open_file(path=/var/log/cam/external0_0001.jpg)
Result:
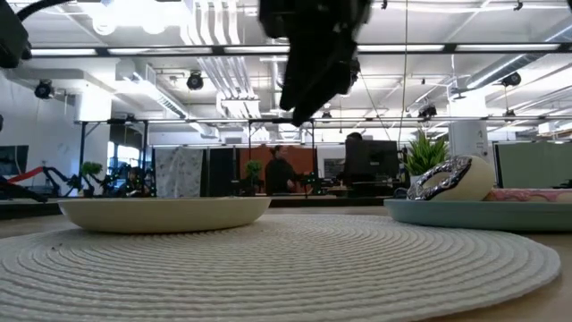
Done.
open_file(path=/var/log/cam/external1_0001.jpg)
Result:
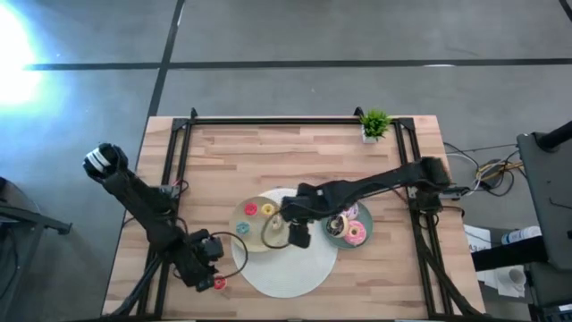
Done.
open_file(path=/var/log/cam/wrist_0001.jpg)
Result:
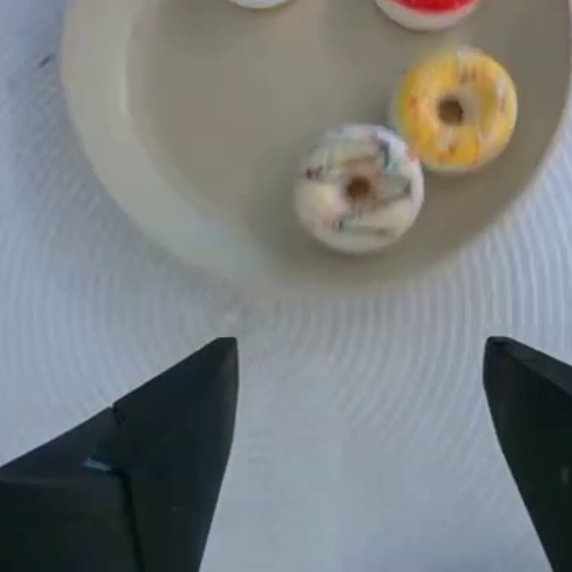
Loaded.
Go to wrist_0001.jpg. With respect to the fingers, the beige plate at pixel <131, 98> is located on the left.
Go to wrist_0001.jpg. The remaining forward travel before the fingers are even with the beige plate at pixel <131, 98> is 137 mm.
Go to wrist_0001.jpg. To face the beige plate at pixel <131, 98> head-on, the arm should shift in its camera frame up.
